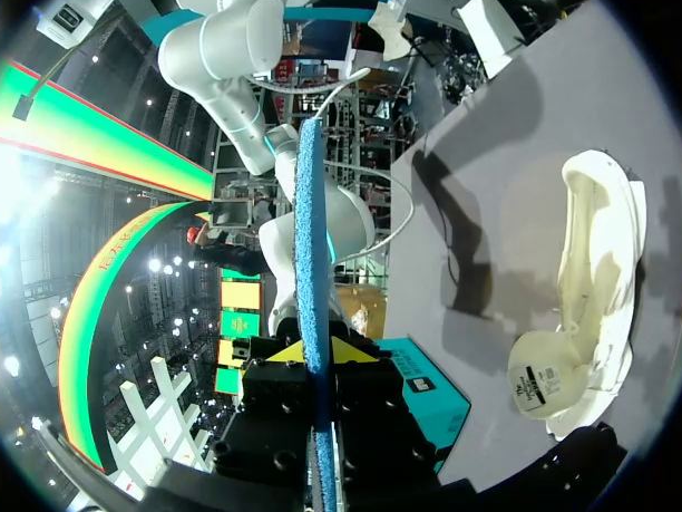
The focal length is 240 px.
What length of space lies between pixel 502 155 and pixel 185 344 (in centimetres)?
744.8

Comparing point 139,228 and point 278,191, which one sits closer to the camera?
point 278,191

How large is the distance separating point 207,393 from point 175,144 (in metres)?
7.287

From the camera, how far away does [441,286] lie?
0.527 metres

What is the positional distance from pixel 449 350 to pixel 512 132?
0.456 metres

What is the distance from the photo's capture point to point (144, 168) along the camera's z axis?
3.188 metres

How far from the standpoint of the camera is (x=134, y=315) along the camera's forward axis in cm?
360.1

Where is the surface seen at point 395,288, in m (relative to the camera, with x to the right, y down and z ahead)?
(0.204, 0.122, 0.872)

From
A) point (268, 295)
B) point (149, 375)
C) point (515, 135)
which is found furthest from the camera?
point (268, 295)

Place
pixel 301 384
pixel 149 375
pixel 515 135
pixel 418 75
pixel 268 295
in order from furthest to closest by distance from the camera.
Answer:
pixel 268 295 → pixel 149 375 → pixel 418 75 → pixel 515 135 → pixel 301 384

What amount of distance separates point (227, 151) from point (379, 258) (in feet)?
8.404

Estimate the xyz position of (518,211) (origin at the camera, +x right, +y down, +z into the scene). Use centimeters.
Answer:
(27.4, -6.7, 28.2)

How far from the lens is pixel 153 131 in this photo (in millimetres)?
3630

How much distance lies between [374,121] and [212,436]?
8467 millimetres

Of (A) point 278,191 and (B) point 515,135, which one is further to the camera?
(A) point 278,191

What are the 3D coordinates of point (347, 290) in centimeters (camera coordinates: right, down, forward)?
(9.2, 51.7, 352.1)

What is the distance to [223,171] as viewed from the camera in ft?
6.694

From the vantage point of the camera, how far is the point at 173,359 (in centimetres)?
475.2

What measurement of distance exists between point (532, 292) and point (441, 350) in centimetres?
29.7

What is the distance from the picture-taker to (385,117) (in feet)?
8.537

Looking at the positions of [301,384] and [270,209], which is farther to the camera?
[270,209]

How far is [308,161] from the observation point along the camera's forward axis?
7.9 centimetres

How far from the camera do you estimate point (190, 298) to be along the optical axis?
5.763 metres
